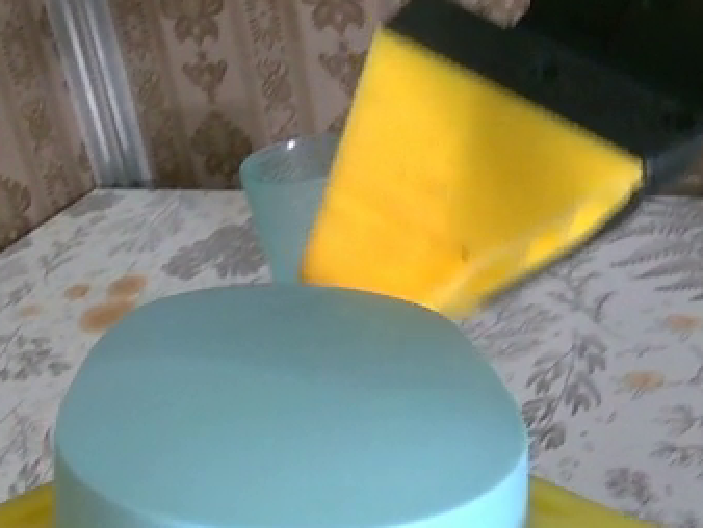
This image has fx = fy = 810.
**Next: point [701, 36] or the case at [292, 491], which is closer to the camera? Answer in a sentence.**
Between point [701, 36] and the case at [292, 491], the one more in the foreground is the case at [292, 491].

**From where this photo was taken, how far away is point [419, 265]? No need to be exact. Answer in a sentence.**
From the lens, point [419, 265] is about 14 centimeters away.

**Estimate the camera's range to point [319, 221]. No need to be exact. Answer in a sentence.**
Measured from the camera, point [319, 221] is 14 centimeters away.

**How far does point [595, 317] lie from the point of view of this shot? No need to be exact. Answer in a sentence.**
The depth of point [595, 317] is 47 centimeters.

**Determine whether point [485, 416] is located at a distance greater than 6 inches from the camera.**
nope

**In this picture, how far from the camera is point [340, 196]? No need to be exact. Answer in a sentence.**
Point [340, 196] appears at a camera distance of 14 centimeters.

